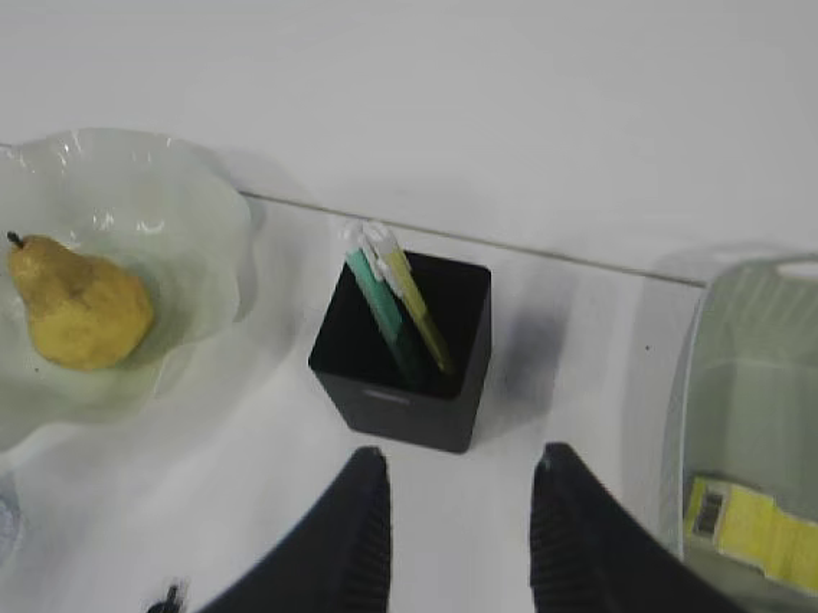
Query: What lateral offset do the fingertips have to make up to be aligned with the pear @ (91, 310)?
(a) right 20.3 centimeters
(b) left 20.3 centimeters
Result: b
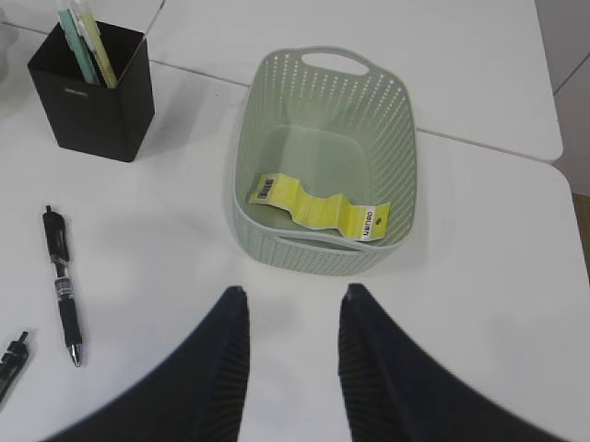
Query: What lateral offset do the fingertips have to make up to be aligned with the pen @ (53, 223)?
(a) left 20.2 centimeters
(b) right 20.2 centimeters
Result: a
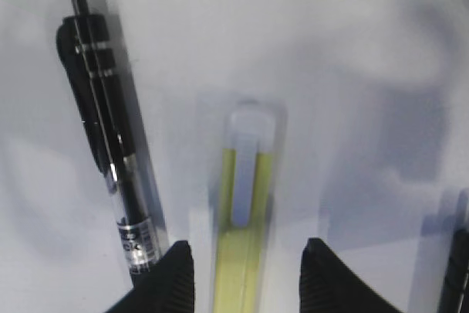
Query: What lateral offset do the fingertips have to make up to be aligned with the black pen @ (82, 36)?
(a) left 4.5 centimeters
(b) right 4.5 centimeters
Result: a
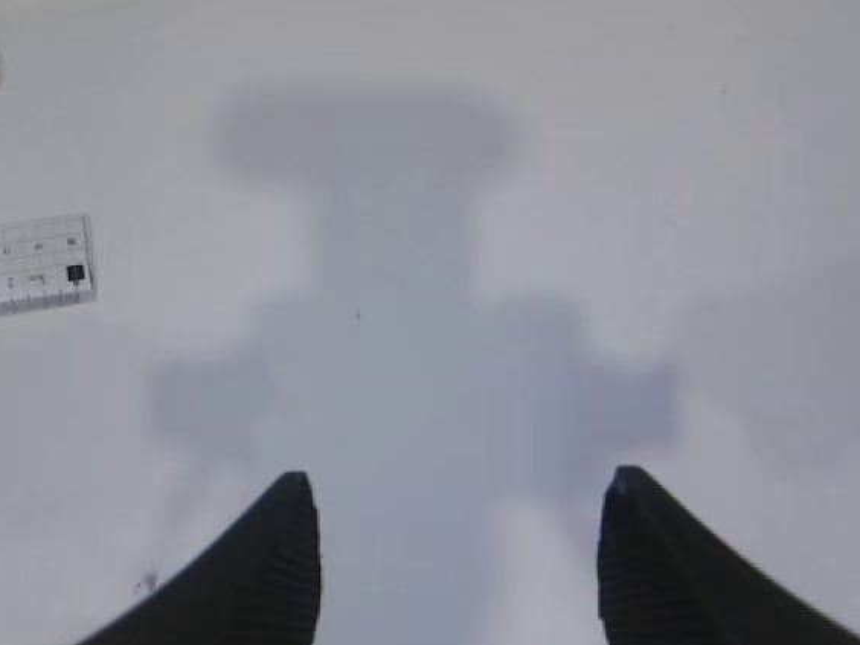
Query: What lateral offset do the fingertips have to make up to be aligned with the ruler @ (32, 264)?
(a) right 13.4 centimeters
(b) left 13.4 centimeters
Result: b
